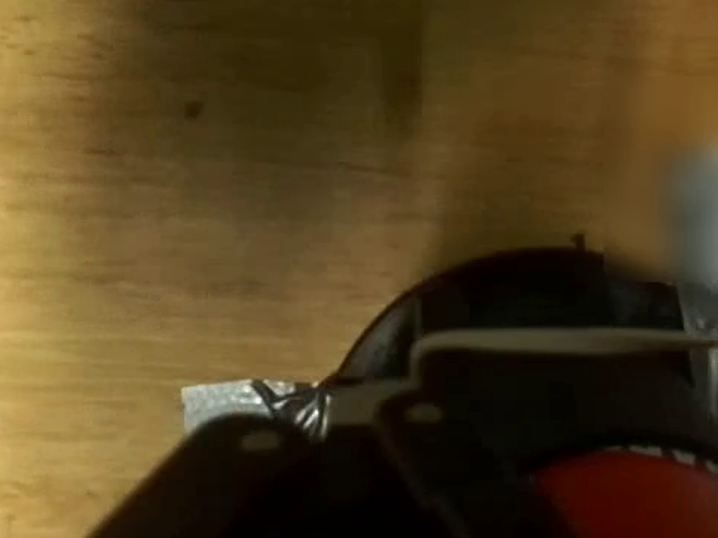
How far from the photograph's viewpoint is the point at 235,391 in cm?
25.9

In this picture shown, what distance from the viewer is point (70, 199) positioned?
9.45 inches

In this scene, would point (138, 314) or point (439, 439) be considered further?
point (138, 314)

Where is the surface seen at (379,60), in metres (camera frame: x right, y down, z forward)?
(0.005, -0.045, 0.233)

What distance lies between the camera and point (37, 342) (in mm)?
251

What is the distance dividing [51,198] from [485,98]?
9.7cm

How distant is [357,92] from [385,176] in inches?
0.79

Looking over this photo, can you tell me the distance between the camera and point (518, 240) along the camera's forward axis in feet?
0.822

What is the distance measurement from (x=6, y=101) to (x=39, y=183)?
19 millimetres

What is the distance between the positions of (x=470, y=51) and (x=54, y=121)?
0.090 metres

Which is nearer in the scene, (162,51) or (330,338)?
(162,51)

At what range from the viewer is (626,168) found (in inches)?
9.69

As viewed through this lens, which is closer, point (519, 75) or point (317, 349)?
point (519, 75)

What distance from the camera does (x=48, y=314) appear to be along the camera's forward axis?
0.818 ft

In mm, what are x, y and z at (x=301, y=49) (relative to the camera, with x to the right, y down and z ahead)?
(-12, -47, 232)

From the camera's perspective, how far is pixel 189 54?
231 millimetres

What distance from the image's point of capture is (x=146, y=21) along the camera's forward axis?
227 mm

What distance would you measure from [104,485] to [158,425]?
0.066ft

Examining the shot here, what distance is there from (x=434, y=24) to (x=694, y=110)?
6.3 cm

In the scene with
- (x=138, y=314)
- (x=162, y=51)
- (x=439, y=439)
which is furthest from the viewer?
(x=138, y=314)

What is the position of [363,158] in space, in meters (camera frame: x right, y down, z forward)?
(0.001, -0.025, 0.241)

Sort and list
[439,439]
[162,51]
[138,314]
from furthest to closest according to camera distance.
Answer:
[138,314], [162,51], [439,439]

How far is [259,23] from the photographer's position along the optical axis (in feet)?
0.751
